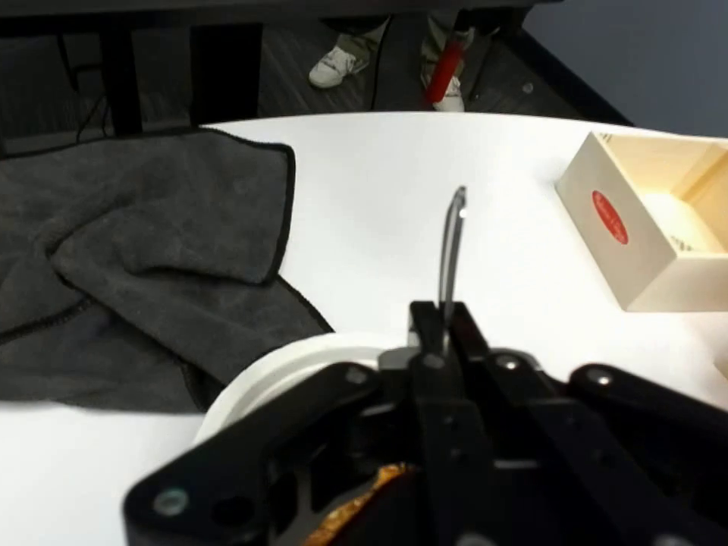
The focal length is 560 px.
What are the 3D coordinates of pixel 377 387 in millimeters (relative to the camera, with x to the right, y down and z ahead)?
(3, 24, 119)

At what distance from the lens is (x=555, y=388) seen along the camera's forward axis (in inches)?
4.95

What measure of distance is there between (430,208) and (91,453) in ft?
0.93

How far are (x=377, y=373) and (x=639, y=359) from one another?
1.034ft

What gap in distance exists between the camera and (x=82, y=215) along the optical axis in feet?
0.99

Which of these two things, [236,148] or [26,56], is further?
[26,56]

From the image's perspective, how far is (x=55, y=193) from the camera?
0.36m

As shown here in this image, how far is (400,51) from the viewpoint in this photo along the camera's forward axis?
2032 millimetres

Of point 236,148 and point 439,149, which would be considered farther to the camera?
point 439,149

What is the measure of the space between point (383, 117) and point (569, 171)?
0.16m

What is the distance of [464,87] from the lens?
0.70 m

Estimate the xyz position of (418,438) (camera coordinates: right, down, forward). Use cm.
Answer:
(0.9, 2.8, 9.4)

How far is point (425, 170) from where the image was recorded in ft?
1.51

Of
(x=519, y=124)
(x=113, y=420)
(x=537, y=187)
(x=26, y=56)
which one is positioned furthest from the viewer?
(x=26, y=56)

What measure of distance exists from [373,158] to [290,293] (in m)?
0.17

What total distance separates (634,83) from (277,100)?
1.13 metres

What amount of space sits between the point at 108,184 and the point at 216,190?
0.08m

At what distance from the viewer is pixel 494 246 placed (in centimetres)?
42.0

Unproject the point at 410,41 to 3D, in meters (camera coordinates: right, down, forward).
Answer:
(0.171, -0.864, 2.090)

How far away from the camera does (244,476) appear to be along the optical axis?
0.293 ft

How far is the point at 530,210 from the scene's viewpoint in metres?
0.46

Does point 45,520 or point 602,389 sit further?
point 45,520

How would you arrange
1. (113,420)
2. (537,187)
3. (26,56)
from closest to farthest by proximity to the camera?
(113,420)
(537,187)
(26,56)
